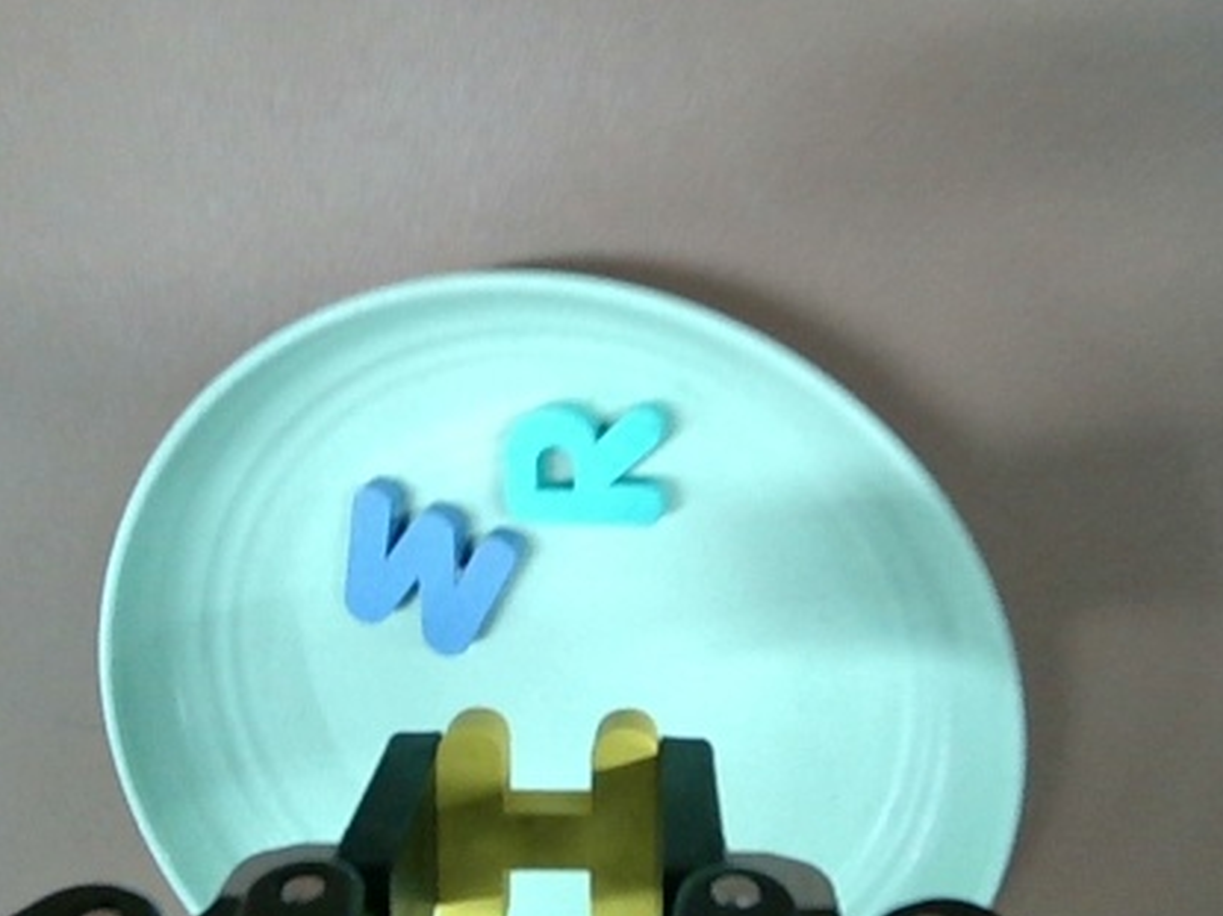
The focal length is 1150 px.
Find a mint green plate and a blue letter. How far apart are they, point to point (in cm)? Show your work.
Mint green plate: at (803, 619), depth ≈ 24.9 cm
Blue letter: at (396, 555), depth ≈ 25.6 cm
Gap across the image ≈ 9.1 cm
Depth gap = 25.6 − 24.9 = 0.7 cm
Distance = √(gap across the image² + depth gap²) = √(9.1² + 0.7²) = 9.1 cm
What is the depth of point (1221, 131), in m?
0.213
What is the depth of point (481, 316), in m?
0.233
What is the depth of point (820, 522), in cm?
24.0
